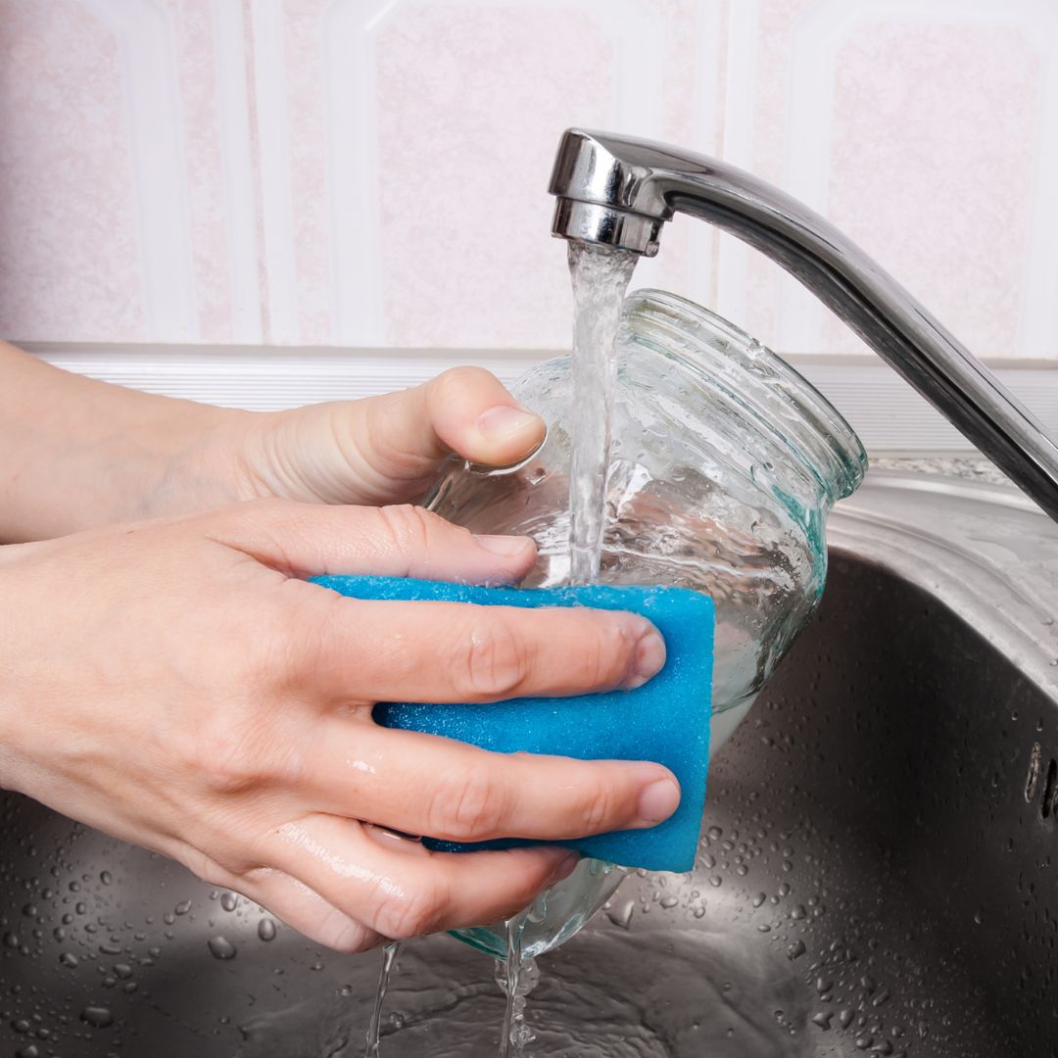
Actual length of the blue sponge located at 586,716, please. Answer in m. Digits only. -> 0.096
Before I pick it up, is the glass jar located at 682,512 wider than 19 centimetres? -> no
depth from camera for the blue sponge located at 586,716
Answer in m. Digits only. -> 0.374
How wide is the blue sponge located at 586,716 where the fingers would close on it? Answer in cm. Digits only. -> 6.2
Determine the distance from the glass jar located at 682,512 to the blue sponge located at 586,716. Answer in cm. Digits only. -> 7.0
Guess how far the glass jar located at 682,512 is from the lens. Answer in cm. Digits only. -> 42.1
